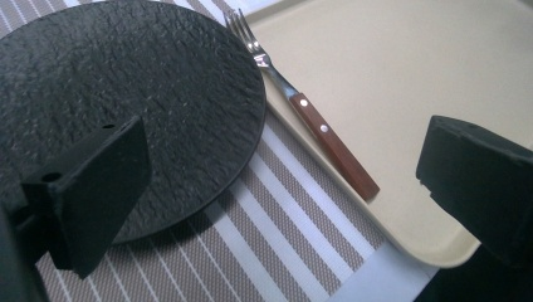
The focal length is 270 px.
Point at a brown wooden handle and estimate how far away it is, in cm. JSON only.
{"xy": [352, 171], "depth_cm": 20.3}
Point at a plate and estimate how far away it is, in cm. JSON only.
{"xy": [109, 61], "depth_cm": 22.2}
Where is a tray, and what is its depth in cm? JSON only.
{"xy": [392, 62], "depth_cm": 27.3}
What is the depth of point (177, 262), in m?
0.17
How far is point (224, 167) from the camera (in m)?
0.18
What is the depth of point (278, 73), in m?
0.24
